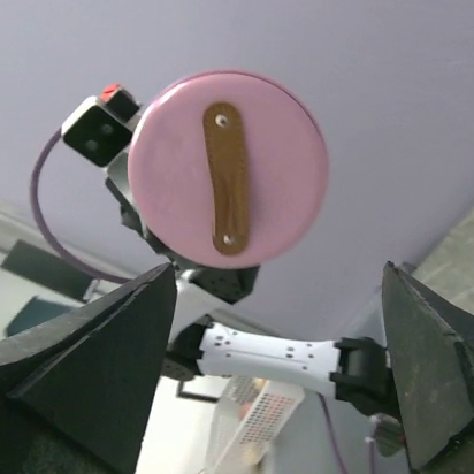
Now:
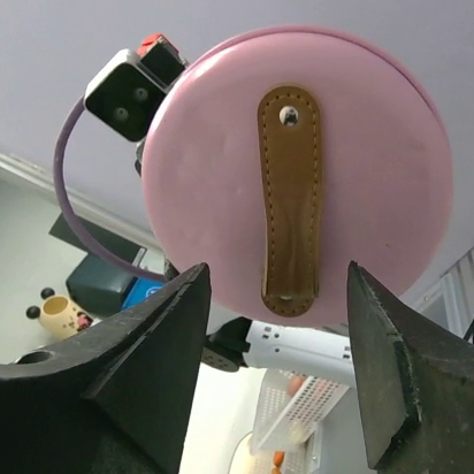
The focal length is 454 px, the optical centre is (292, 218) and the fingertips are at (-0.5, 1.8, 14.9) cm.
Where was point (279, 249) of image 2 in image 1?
[221, 206]
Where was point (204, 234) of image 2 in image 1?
[170, 204]
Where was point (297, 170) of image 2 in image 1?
[229, 155]
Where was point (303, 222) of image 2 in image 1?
[235, 188]
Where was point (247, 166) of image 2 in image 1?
[198, 155]
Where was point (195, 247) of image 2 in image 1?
[164, 215]
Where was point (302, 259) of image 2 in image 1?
[237, 214]
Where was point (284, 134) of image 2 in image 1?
[219, 131]
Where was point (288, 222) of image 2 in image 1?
[225, 188]
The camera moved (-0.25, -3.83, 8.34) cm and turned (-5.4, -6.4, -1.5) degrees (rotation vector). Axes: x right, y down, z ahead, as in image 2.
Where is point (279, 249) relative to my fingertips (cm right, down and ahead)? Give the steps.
In image 1: (221, 206)
Lens distortion: small
With the camera's turn undone = (221, 206) rotated by (5.4, 6.4, 1.5) degrees = (273, 162)
Disparity in y = 162 - 249 = -87 px
Pixels from centre = 162 - 218 = -56 px
Depth = (focal length * move down - pixels from centre * move ahead) / disparity = (454 * (-3.83) - (-56) * 8.34) / (-87) = (-1738.82 - (-467.04)) / (-87) = -1271.78 / (-87) = 14.6 cm
Right of the camera = (x - centre x) * depth / focal length = (279 - 292) * 14.6 / 454 = -0.4 cm
Down from the camera = (y - centre y) * depth / focal length = (249 - 218) * 14.6 / 454 = 1.0 cm
Offset = (right, down, depth) - fingertips = (-0.4, 1.0, 14.6) - (-0.5, 1.8, 14.9) = (0.1, -0.8, -0.3) cm
Between the fingers? yes
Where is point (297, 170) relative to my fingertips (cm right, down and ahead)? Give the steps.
In image 1: (229, 155)
Lens distortion: small
With the camera's turn undone = (229, 155) rotated by (5.4, 6.4, 1.5) degrees = (282, 110)
Disparity in y = 110 - 170 = -60 px
Pixels from centre = 110 - 218 = -108 px
Depth = (focal length * move down - pixels from centre * move ahead) / disparity = (454 * (-3.83) - (-108) * 8.34) / (-60) = (-1738.82 - (-900.72)) / (-60) = -838.1 / (-60) = 14.0 cm
Right of the camera = (x - centre x) * depth / focal length = (297 - 292) * 14.0 / 454 = 0.2 cm
Down from the camera = (y - centre y) * depth / focal length = (170 - 218) * 14.0 / 454 = -1.5 cm
Offset = (right, down, depth) - fingertips = (0.2, -1.5, 14.0) - (-0.5, 1.8, 14.9) = (0.7, -3.3, -0.9) cm
Between the fingers? no
